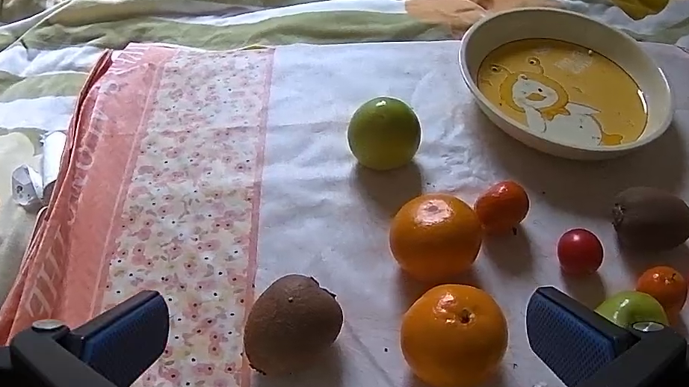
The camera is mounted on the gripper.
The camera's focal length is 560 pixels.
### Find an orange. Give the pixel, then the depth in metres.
(455, 334), 0.29 m

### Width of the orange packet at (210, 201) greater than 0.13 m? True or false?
not in view

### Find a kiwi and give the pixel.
(293, 324)

